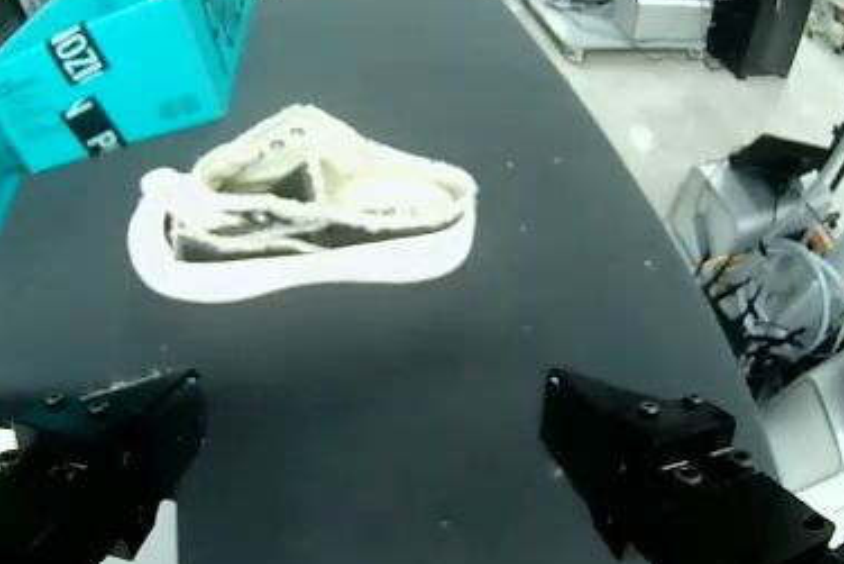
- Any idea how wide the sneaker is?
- 12.4 cm
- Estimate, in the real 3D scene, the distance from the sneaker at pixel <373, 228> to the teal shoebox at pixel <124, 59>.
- 33.2 cm
